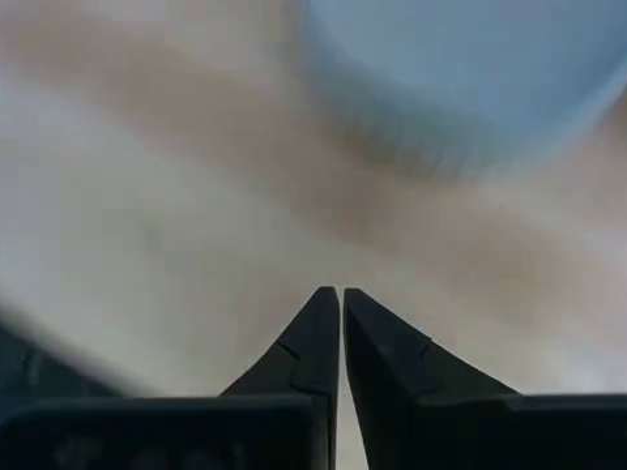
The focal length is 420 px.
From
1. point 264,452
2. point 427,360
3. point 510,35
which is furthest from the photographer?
point 510,35

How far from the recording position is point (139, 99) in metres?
0.126

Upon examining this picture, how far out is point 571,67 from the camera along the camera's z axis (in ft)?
0.373

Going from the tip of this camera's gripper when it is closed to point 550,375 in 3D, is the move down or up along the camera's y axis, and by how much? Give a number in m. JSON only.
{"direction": "down", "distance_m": 0.023}

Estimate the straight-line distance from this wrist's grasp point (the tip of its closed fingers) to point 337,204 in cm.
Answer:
3.0

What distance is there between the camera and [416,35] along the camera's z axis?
11.7cm

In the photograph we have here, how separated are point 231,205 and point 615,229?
0.110 meters

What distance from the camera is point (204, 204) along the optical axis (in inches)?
4.96

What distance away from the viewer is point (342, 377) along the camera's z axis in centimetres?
12.4

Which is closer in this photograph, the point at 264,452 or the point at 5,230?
the point at 264,452

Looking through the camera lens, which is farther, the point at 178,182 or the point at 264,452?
the point at 178,182

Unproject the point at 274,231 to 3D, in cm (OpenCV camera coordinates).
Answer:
(-1.1, -0.1, 12.5)

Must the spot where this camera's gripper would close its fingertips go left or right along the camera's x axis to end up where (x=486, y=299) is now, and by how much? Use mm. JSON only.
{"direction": "right", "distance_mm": 40}

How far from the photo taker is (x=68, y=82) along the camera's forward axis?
0.127 m

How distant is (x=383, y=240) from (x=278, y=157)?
3.9 centimetres

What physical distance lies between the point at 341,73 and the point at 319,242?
0.158 ft

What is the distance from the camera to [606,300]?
121mm

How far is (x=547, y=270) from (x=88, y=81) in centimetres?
14.6

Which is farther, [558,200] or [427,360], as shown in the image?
[558,200]

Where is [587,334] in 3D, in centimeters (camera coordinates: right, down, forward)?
(7.8, 2.8, 12.1)

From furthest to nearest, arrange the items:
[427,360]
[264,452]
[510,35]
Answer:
[510,35] > [427,360] > [264,452]

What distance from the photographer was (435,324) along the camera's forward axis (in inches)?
4.86

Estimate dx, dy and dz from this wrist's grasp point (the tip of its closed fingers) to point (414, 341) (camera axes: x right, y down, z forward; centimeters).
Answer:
(0.9, 0.1, -3.4)

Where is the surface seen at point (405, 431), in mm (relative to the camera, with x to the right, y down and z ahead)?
(13, 28, 61)

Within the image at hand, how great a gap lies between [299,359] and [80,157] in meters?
0.100

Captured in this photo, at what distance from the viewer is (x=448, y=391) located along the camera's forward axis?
0.195 ft

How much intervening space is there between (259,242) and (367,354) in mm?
56
